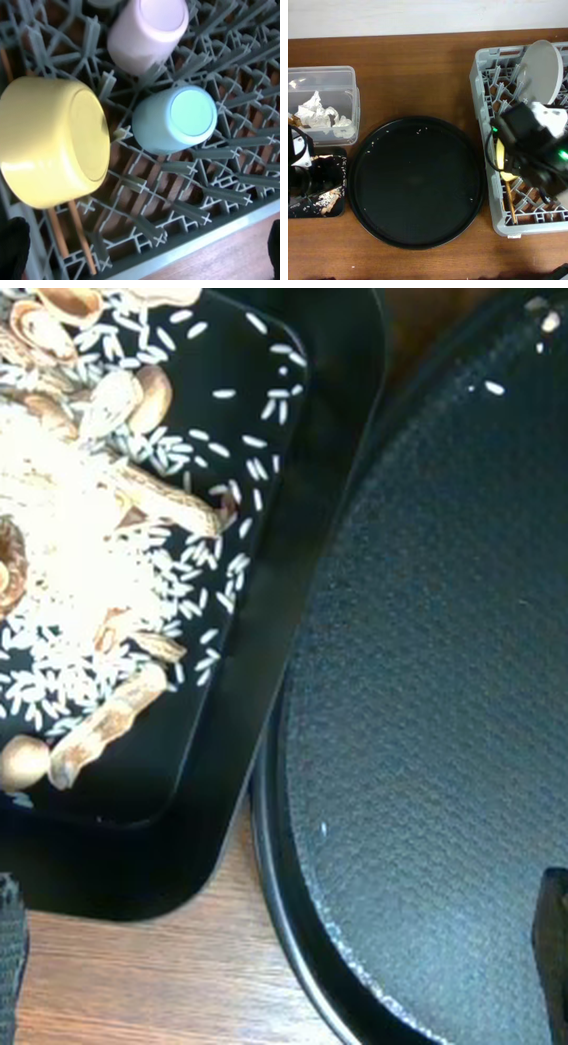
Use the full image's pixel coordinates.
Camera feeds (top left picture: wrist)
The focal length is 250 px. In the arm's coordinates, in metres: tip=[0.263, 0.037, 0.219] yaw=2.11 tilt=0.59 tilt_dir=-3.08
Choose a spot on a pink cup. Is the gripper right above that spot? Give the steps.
Pink cup: at (146, 32)
Spot straight below the gripper: (93, 181)
Gap right in the image ~ 0.036 m
Gap up in the image ~ 0.148 m
Image right, in the arm's axes = (cos(yaw), sin(yaw)) = (cos(2.11), sin(2.11)) = (-0.513, 0.858)
Image up, in the arm's axes = (-sin(yaw), cos(yaw)) = (-0.858, -0.513)
Move = gap right * image right + gap up * image up = 0.036 * (-0.513, 0.858) + 0.148 * (-0.858, -0.513) = (-0.145, -0.045) m
New position = tip + move = (0.263, 0.037) + (-0.145, -0.045) = (0.118, -0.008) m
Distance to move = sqrt((-0.145)**2 + (-0.045)**2) = 0.152 m
Lined up (within 0.02 m)? 0.152 >= 0.02, so no
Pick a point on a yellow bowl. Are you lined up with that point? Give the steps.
Yellow bowl: at (50, 140)
Spot straight below the gripper: (93, 181)
Gap right in the image ~ -0.043 m
Gap up in the image ~ 0.040 m
Image right, in the arm's axes = (cos(yaw), sin(yaw)) = (cos(2.11), sin(2.11)) = (-0.513, 0.858)
Image up, in the arm's axes = (-sin(yaw), cos(yaw)) = (-0.858, -0.513)
Move = gap right * image right + gap up * image up = -0.043 * (-0.513, 0.858) + 0.040 * (-0.858, -0.513) = (-0.012, -0.057) m
New position = tip + move = (0.263, 0.037) + (-0.012, -0.057) = (0.251, -0.020) m
Distance to move = sqrt((-0.012)**2 + (-0.057)**2) = 0.058 m
Lined up (within 0.02 m)? 0.058 >= 0.02, so no
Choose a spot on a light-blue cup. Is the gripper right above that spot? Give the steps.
Light-blue cup: at (175, 119)
Spot straight below the gripper: (93, 181)
Gap right in the image ~ 0.063 m
Gap up in the image ~ 0.065 m
Image right, in the arm's axes = (cos(yaw), sin(yaw)) = (cos(2.11), sin(2.11)) = (-0.513, 0.858)
Image up, in the arm's axes = (-sin(yaw), cos(yaw)) = (-0.858, -0.513)
Move = gap right * image right + gap up * image up = 0.063 * (-0.513, 0.858) + 0.065 * (-0.858, -0.513) = (-0.088, 0.021) m
New position = tip + move = (0.263, 0.037) + (-0.088, 0.021) = (0.175, 0.058) m
Distance to move = sqrt((-0.088)**2 + 0.021**2) = 0.090 m
Lined up (within 0.02 m)? 0.090 >= 0.02, so no
